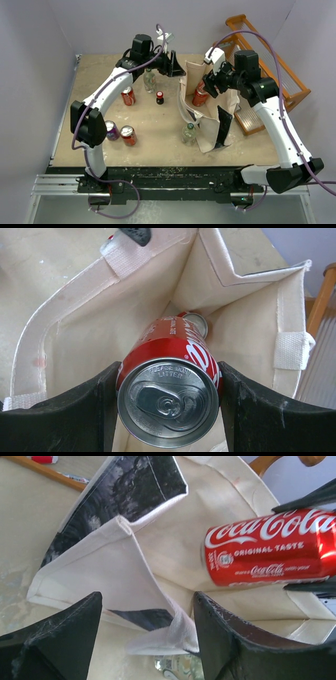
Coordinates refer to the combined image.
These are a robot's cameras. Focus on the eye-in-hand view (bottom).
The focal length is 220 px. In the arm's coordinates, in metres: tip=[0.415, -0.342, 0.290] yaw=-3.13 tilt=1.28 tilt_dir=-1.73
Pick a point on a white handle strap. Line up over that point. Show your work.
White handle strap: pixel (170, 638)
Spot straight below the gripper: (71, 628)
Gap right in the image ~ 0.023 m
Gap up in the image ~ -0.027 m
Image right, in the arm's axes = (cos(yaw), sin(yaw)) = (cos(-3.13), sin(-3.13)) = (-1.000, -0.012)
Image up, in the arm's axes = (-sin(yaw), cos(yaw)) = (0.012, -1.000)
Move = gap right * image right + gap up * image up = 0.023 * (-1.000, -0.012) + (-0.027) * (0.012, -1.000) = (-0.023, 0.027) m
Target = tip + move = (0.415, -0.342) + (-0.023, 0.027) = (0.392, -0.315) m
Distance to move = sqrt((-0.023)**2 + 0.027**2) = 0.035 m
Lined up to begin with (within 0.02 m)? 0.035 >= 0.02, so no
